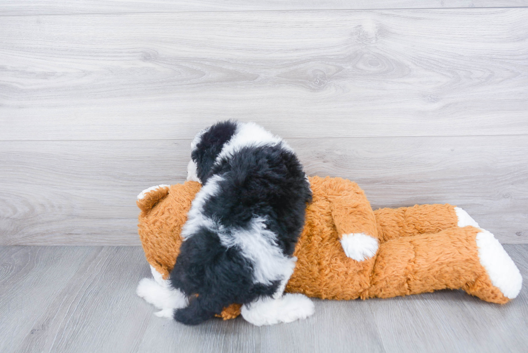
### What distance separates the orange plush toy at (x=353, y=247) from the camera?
about 714 mm

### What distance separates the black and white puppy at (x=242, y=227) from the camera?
about 674 mm

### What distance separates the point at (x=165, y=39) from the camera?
about 848 mm

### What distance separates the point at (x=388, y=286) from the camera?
about 758 mm

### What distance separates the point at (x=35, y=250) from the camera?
about 977 mm

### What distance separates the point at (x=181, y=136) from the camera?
about 891 mm

